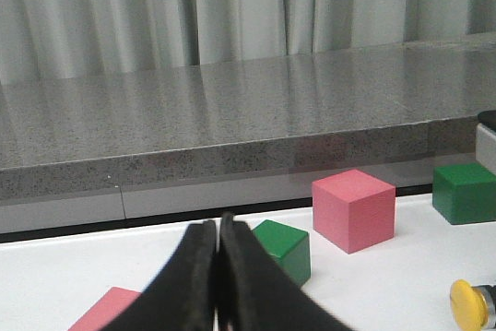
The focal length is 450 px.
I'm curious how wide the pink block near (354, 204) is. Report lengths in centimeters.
8.3 centimeters
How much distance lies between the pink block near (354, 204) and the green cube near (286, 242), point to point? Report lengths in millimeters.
90 millimeters
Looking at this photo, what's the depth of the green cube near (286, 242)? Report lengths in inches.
16.0 inches
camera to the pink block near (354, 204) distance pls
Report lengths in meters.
0.449 meters
